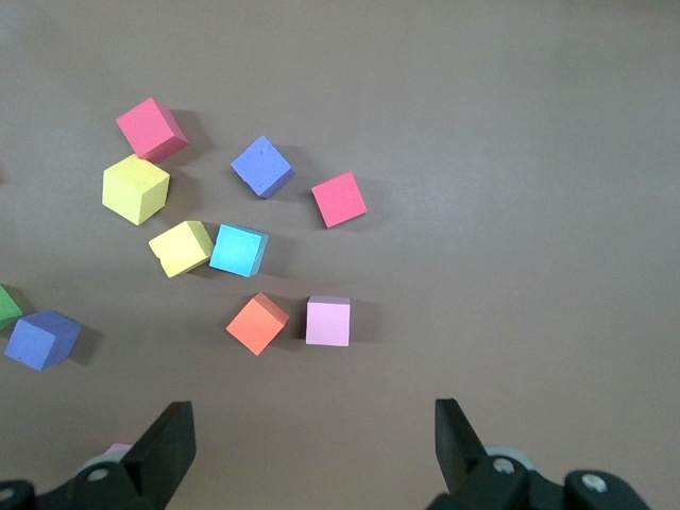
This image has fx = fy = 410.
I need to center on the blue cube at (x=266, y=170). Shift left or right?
Hmm, left.

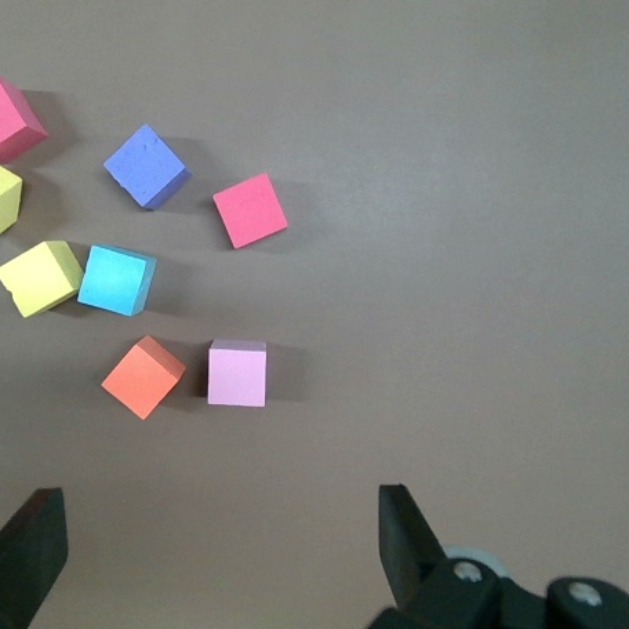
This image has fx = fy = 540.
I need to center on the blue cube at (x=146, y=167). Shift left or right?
Hmm, left.

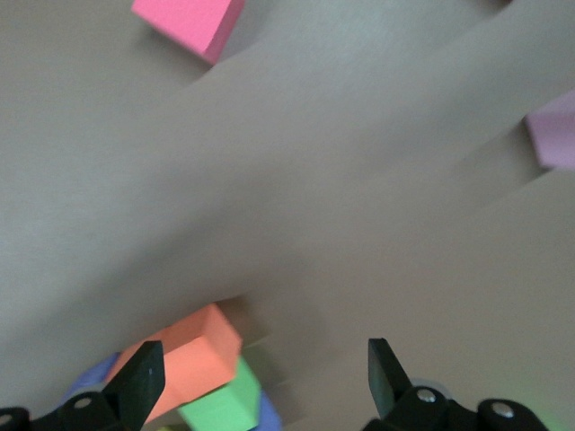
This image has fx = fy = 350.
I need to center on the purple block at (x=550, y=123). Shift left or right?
Hmm, right.

